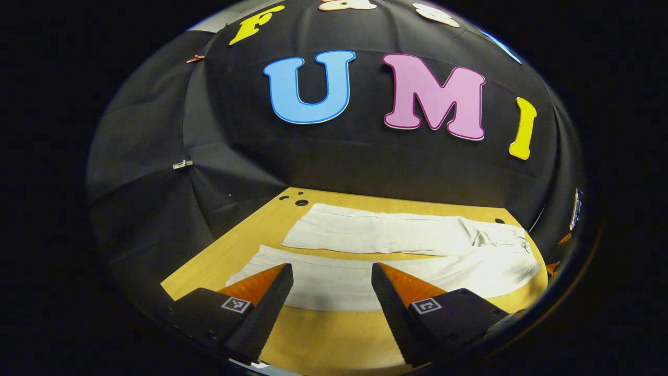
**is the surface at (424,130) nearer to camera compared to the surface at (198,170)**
yes

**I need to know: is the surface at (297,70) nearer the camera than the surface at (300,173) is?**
yes

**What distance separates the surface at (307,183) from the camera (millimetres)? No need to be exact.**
around 757 mm

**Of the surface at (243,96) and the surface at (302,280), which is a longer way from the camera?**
the surface at (243,96)

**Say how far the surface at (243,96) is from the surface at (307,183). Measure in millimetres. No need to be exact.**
around 536 mm

